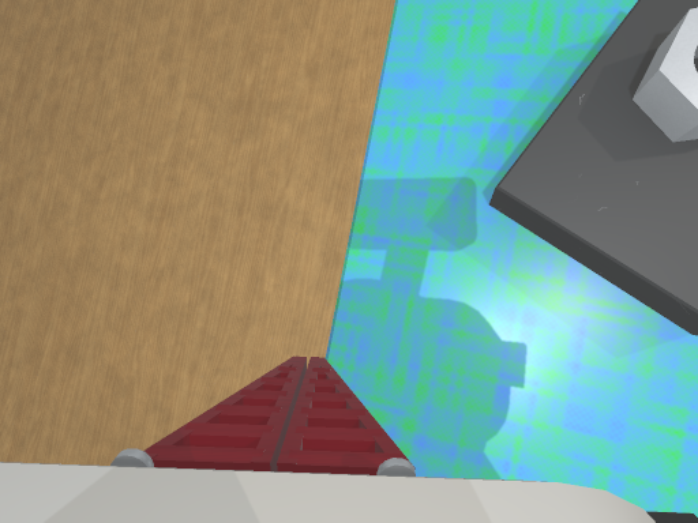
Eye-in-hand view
| jaw tips to the box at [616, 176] forward along the tool axis (inches) | 1.4 |
| fingertips to the spot at [687, 185] along approach axis (inches) | 1.2 |
| up-down alignment to the box, tool frame (inches; count up as positive) | 1.9 |
| alignment offset from the gripper axis to the spot at [687, 185] (inches; positive means left and up) | [-4.5, 1.8] |
| Image vertical correction to aim the jaws at the spot at [679, 202] | up |
| offset from gripper axis to the spot at [668, 207] (inches; count left and up as positive) | [-4.3, 1.6] |
| the box left-right offset from the gripper axis (inches; positive means left) | -3.8 |
